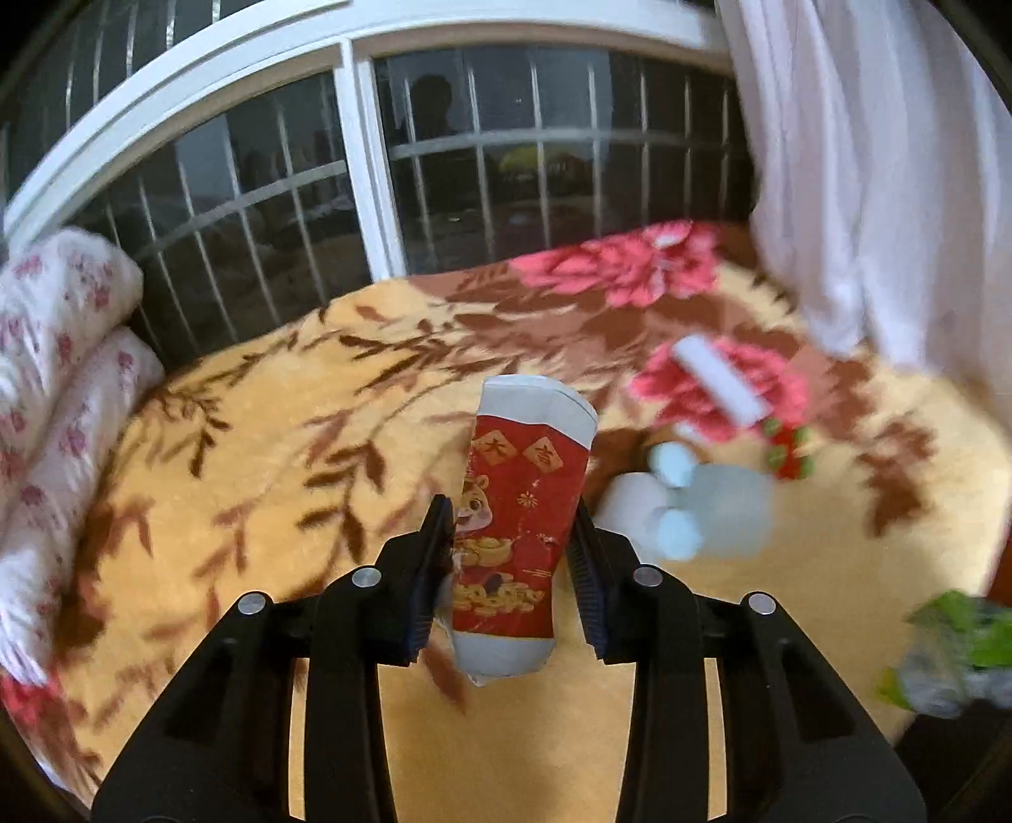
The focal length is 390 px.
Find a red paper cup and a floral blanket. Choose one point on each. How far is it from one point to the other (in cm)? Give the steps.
Red paper cup: at (536, 430), depth: about 10.1 cm
Floral blanket: at (272, 467), depth: about 30.2 cm
Gap across the image: about 22.4 cm
Depth gap = 30.2 - 10.1 = 20.1 cm
Distance = sqrt(gap across the image^2 + depth gap^2) = sqrt(22.4^2 + 20.1^2) = 30.1 cm
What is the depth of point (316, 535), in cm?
25.0
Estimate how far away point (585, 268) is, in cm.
55.9
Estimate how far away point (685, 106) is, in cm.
54.9
